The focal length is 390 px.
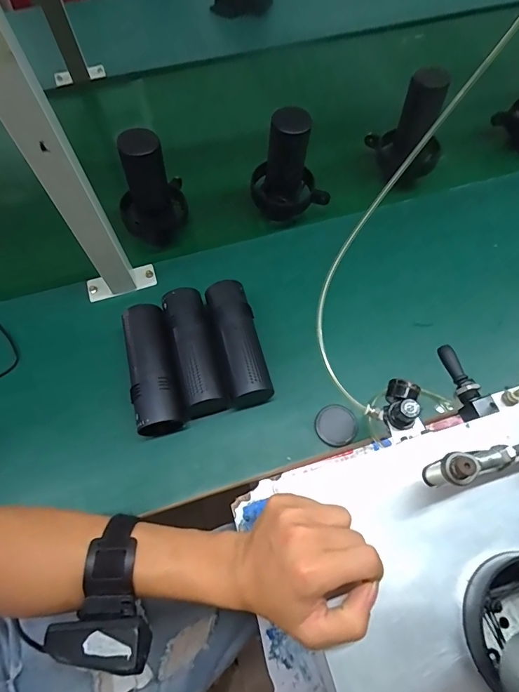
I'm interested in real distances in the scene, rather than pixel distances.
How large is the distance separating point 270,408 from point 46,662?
331 mm

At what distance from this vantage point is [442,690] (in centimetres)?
26.6

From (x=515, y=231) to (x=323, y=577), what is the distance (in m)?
0.637

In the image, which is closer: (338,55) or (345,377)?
(345,377)

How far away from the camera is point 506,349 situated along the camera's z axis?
0.548m

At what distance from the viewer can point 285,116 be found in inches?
19.94

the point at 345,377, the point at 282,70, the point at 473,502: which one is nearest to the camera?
the point at 473,502

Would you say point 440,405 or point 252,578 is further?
point 440,405

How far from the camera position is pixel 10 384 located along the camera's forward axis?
512 mm

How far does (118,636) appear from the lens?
27.2cm

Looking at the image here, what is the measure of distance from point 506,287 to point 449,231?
0.118 meters

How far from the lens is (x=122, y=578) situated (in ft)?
0.947

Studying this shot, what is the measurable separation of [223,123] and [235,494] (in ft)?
3.200

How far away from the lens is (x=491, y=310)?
0.567 meters

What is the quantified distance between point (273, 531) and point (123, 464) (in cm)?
27.8

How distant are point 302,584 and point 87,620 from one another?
0.527ft

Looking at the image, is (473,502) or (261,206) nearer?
(473,502)

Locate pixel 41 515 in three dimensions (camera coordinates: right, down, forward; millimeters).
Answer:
(-176, 136, 314)

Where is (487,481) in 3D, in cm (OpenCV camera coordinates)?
(19.0, 11.3, 32.6)

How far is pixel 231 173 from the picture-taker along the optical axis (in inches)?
29.11

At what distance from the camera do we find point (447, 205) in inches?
24.79

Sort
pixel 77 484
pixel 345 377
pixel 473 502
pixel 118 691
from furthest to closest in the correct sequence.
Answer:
pixel 345 377, pixel 77 484, pixel 118 691, pixel 473 502

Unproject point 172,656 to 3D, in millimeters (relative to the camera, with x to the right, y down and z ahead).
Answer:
(-89, 315, 395)
